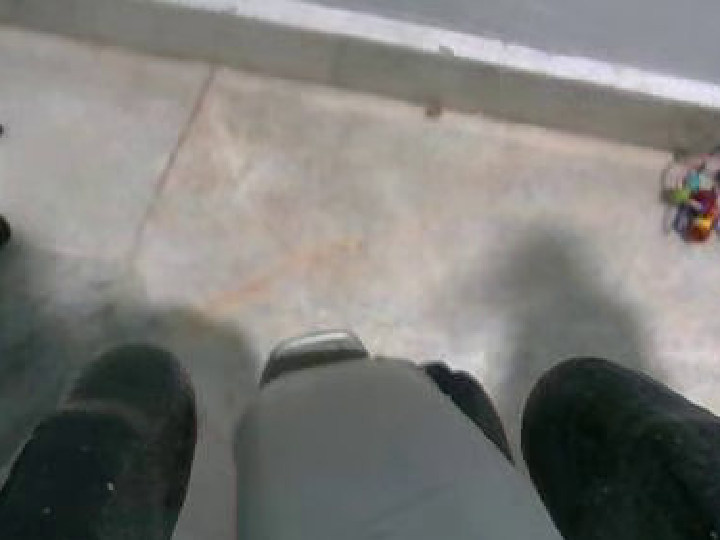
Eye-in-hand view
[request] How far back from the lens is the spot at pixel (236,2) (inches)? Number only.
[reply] 22.5
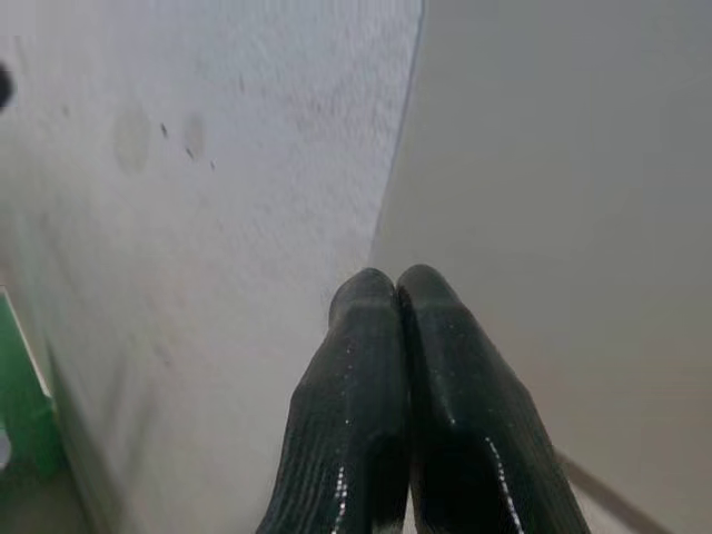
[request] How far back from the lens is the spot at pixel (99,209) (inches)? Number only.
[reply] 17.2
